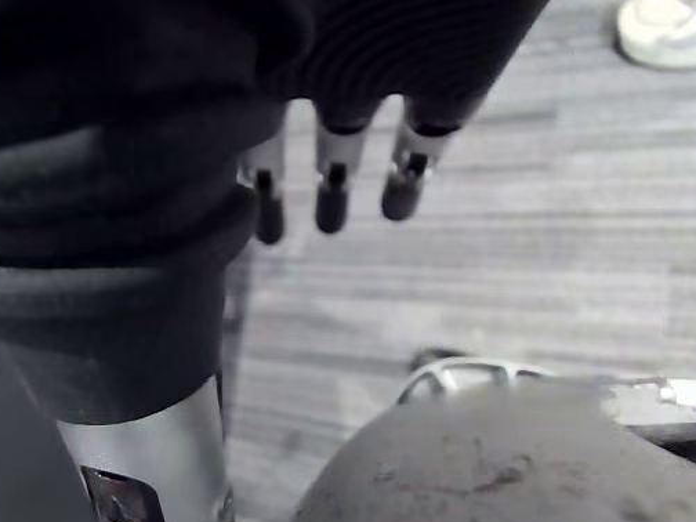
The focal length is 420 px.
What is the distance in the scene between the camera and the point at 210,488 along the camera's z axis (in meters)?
0.079

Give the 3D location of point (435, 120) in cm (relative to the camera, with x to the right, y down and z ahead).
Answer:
(2.3, -3.7, 11.8)

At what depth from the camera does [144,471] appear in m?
0.068

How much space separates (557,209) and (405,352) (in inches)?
10.01

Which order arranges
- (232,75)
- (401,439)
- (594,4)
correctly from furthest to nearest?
(594,4) > (401,439) > (232,75)

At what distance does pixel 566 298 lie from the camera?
52.5cm

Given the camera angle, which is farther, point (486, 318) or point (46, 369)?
point (486, 318)

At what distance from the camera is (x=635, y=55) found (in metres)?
0.547

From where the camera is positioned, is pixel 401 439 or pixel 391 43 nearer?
pixel 391 43

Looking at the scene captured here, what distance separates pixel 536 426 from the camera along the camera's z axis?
10.8 cm

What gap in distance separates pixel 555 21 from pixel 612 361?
0.428 m

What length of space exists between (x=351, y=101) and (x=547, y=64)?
588mm

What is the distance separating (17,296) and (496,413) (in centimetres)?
11.1

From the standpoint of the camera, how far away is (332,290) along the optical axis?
0.609 metres

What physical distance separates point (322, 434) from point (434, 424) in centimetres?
50.7

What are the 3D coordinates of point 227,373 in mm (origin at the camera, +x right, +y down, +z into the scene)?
(-191, 178, 633)

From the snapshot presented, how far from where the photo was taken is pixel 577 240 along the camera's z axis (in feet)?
1.752

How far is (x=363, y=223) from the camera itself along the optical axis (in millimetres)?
613

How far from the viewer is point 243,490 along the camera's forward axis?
59.1cm

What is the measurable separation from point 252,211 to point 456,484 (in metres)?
0.071

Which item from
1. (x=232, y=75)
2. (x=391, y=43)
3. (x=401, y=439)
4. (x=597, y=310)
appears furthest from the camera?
(x=597, y=310)

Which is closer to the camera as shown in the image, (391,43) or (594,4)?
(391,43)

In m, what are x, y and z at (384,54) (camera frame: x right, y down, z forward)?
(0.006, -0.037, 0.080)
